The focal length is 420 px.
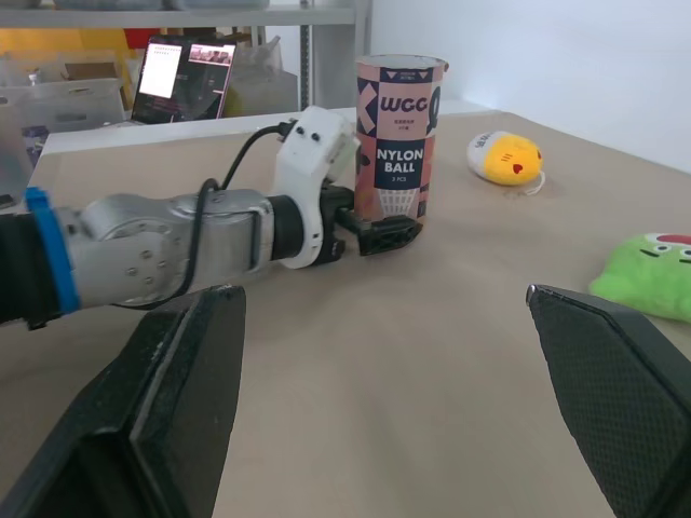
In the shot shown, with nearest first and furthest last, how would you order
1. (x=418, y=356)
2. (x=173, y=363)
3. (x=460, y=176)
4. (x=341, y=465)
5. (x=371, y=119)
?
1. (x=173, y=363)
2. (x=341, y=465)
3. (x=418, y=356)
4. (x=371, y=119)
5. (x=460, y=176)

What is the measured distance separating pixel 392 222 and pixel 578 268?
162 millimetres

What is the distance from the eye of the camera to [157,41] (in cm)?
105.1

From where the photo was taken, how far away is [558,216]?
1.437 feet

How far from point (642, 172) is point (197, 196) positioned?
565 mm

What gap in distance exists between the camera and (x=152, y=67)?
1060 mm

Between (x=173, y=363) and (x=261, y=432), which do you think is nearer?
(x=173, y=363)

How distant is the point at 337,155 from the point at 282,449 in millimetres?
204

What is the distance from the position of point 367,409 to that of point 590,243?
0.921 feet

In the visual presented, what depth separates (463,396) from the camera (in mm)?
243

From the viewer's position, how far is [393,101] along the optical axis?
32.9 cm

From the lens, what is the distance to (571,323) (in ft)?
0.274

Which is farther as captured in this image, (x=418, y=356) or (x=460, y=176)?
(x=460, y=176)

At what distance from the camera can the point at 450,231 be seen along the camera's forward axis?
406mm

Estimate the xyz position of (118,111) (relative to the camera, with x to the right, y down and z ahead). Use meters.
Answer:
(-0.604, -0.390, 1.113)

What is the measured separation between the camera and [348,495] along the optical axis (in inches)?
7.71

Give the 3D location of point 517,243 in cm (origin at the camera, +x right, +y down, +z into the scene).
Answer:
(15.6, -1.5, 38.8)

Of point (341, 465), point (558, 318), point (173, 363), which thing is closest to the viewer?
point (173, 363)

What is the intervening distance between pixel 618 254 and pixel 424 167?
0.534ft

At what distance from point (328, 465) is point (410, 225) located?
0.697ft

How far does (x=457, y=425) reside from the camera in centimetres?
22.7

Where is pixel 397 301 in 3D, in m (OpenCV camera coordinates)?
(0.038, 0.031, 0.315)

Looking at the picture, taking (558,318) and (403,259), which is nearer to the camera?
(558,318)
